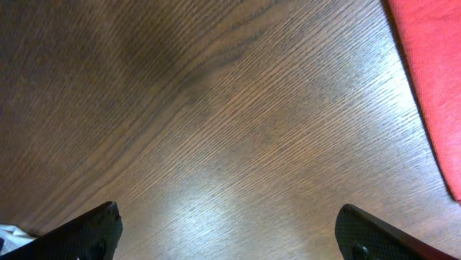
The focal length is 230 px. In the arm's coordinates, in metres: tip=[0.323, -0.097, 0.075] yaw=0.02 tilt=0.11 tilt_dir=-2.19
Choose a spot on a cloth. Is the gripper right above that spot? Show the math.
Cloth: at (428, 18)
Going straight down, the gripper lands at: (236, 119)
Error right in the picture ≈ 0.101 m
Error up in the picture ≈ 0.067 m
Picture right, in the arm's axes = (cos(yaw), sin(yaw)) = (cos(0.02), sin(0.02)) = (1.000, 0.020)
Picture up, in the arm's axes = (-sin(yaw), cos(yaw)) = (-0.020, 1.000)
Move = error right · picture right + error up · picture up = 0.101 · (1.000, 0.020) + 0.067 · (-0.020, 1.000) = (0.100, 0.069) m
Goal = tip + move = (0.323, -0.097) + (0.100, 0.069) = (0.423, -0.028) m
Distance to move = √(0.100² + 0.069²) = 0.121 m
Lined up (within 0.02 m)? 0.121 ≥ 0.02, so no
